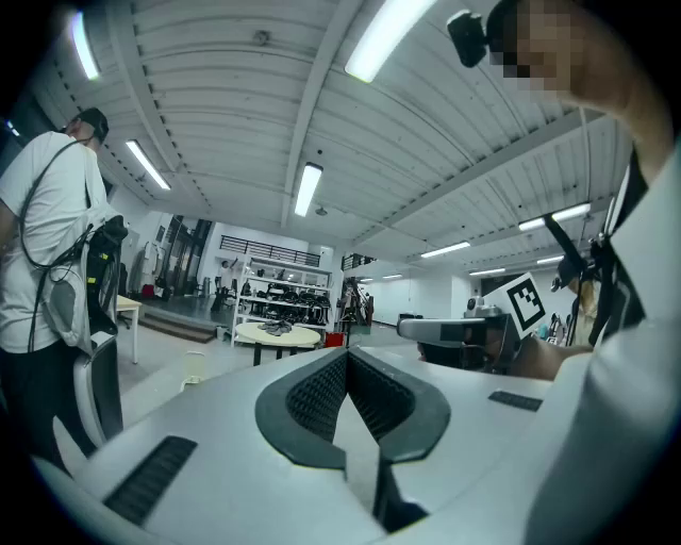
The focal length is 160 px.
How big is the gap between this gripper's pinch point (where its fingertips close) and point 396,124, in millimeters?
1909

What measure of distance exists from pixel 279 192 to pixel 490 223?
3913 mm

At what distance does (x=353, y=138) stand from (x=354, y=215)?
1384mm

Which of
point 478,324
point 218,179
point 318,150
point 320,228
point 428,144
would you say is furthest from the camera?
point 320,228

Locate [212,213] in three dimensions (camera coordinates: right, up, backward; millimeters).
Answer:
(-3137, 1365, -3112)

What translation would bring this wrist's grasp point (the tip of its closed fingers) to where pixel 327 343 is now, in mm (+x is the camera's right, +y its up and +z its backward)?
(-338, -1467, -3047)

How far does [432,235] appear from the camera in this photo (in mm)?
3358

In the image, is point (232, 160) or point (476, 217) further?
point (476, 217)

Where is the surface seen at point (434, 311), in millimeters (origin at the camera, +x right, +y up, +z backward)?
(3164, -1426, -5035)

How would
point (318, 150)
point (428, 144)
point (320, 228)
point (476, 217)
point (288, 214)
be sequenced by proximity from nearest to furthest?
1. point (428, 144)
2. point (318, 150)
3. point (476, 217)
4. point (288, 214)
5. point (320, 228)

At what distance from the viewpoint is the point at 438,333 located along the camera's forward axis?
162 mm

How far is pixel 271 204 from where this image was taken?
2.962m

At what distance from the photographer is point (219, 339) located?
9.035 feet

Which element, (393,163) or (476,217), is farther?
(476,217)

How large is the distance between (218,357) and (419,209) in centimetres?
395.8

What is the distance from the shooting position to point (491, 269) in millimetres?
4230

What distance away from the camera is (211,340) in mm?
2559

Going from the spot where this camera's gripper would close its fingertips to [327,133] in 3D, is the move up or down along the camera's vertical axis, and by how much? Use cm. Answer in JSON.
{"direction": "up", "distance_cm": 151.9}

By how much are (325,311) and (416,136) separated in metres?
3.327

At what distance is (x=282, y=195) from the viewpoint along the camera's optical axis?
8.579ft

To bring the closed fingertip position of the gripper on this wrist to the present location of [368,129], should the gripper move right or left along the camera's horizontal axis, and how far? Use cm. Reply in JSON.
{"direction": "right", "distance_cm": 25.2}

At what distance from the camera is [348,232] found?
390.9cm

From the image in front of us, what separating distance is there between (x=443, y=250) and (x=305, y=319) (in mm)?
3293

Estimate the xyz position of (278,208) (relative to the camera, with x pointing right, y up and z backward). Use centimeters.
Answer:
(-133.6, 128.3, -306.0)

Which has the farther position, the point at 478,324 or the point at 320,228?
the point at 320,228

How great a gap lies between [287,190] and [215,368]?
275.1 centimetres

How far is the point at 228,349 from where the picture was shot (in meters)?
2.401
